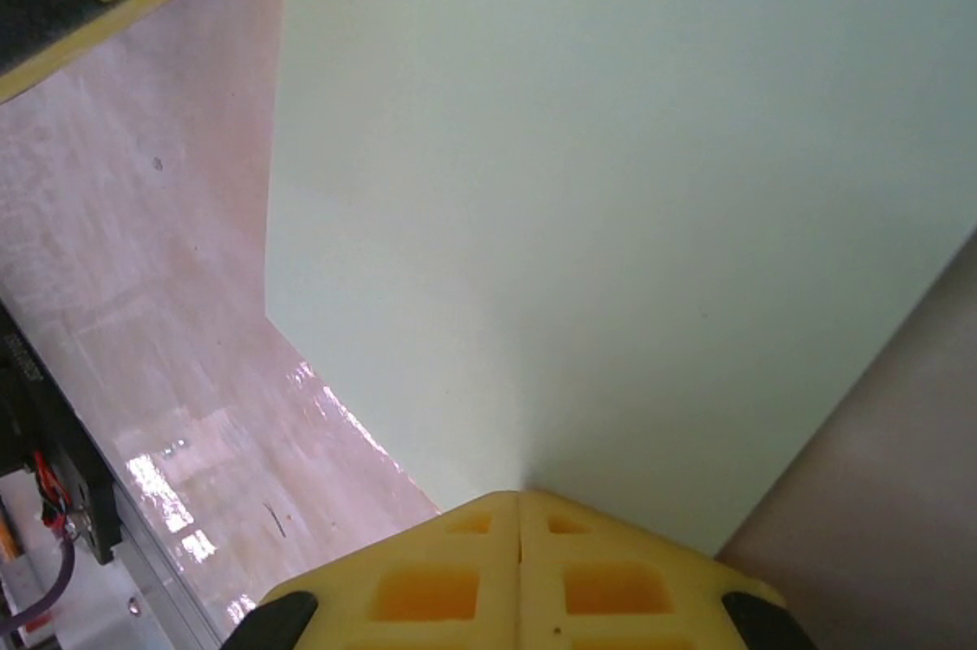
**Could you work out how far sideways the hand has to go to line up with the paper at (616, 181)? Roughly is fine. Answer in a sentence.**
My estimate is 1 centimetre to the right.

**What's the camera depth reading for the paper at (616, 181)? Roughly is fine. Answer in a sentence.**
It's roughly 7 centimetres from the lens.

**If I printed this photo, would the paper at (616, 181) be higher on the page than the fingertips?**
Yes.

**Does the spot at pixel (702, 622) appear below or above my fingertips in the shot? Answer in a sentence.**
The spot at pixel (702, 622) appears below the fingertips in the shot.

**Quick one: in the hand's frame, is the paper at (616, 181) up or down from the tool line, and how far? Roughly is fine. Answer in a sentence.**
I'd say 5 centimetres up.

